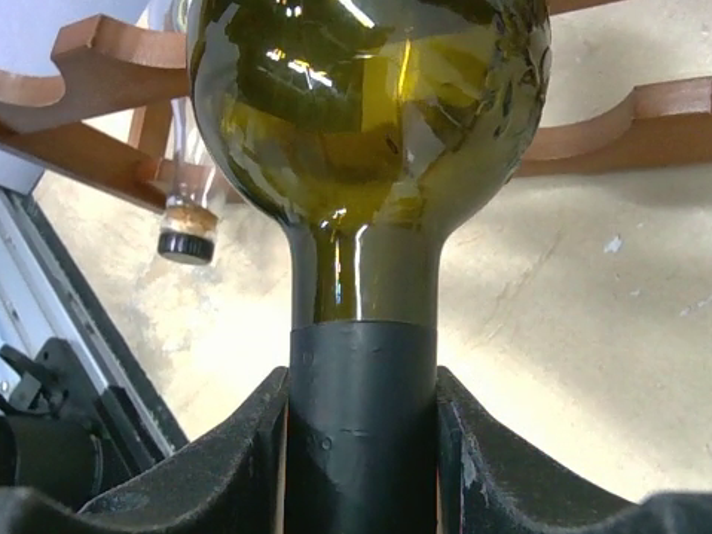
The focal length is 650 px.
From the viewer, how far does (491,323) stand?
0.29m

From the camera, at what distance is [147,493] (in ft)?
0.25

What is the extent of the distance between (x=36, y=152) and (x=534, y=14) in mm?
298

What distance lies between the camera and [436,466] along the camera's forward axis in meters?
0.11

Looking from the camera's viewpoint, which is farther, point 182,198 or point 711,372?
point 182,198

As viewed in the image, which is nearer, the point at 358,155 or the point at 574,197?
the point at 358,155

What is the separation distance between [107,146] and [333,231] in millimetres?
289

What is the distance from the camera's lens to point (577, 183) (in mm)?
284

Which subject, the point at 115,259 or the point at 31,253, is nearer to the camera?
the point at 115,259

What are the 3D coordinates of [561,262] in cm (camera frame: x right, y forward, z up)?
(8.9, 27.9, 0.2)

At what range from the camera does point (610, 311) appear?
26.2 centimetres

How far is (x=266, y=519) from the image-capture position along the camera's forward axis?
0.10 metres

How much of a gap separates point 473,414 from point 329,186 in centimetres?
4.7

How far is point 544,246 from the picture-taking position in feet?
0.93

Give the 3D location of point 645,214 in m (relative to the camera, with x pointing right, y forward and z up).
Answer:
(0.119, 0.264, 0.021)

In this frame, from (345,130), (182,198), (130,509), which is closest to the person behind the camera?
(130,509)

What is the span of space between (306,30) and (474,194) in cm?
4.1

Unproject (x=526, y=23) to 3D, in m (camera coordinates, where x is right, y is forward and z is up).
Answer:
(0.030, 0.117, 0.043)

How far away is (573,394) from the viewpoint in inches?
10.27

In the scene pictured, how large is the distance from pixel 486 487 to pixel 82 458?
1.167 ft

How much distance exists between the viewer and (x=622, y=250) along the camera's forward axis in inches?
10.44

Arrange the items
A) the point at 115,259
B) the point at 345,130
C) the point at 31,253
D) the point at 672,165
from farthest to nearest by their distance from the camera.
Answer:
the point at 31,253 > the point at 115,259 > the point at 672,165 > the point at 345,130

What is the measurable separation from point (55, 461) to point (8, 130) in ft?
0.59
